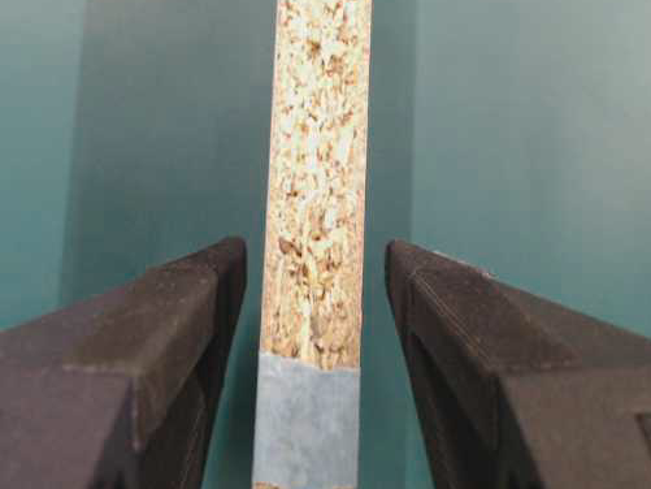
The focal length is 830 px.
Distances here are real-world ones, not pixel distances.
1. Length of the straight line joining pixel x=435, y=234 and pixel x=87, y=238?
0.074 m or so.
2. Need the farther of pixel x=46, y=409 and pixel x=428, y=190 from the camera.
Pixel x=428, y=190 is the more distant one.
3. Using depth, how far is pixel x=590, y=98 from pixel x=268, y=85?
Just about 0.073 m.
